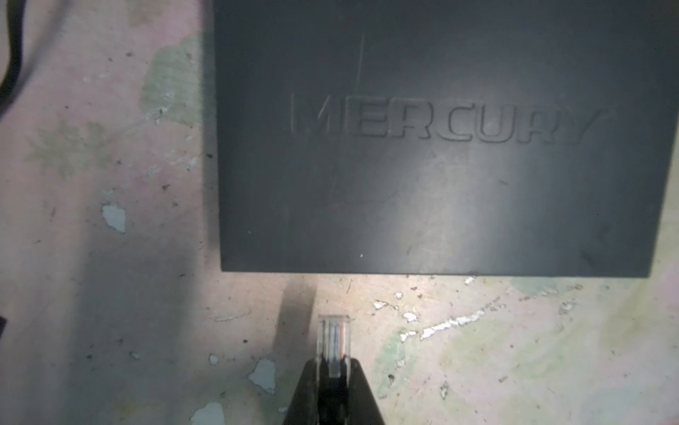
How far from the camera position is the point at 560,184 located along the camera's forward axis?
0.101 metres

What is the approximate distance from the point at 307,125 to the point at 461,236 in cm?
7.7

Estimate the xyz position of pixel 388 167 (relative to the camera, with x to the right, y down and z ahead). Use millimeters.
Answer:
(24, -24, 98)

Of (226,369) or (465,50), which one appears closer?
(465,50)

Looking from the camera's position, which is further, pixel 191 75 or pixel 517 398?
pixel 517 398

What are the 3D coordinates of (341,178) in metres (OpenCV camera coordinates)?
(0.004, -0.019, 0.098)

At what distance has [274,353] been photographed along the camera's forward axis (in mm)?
118

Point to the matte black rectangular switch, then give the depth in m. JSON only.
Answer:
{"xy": [441, 202], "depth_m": 0.100}

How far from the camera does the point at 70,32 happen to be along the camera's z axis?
99 mm

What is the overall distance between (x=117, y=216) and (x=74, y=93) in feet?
0.167

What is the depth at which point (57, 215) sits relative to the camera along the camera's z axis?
10.6 cm

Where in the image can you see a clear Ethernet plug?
(335, 337)

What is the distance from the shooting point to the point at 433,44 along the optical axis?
0.094 meters

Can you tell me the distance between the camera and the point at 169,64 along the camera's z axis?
0.102 metres

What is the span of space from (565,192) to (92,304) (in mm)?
218

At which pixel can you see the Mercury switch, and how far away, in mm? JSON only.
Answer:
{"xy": [441, 165], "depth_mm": 99}

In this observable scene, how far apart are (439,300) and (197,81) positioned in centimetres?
14.7

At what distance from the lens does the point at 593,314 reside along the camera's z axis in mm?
124

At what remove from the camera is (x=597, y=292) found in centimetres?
12.3
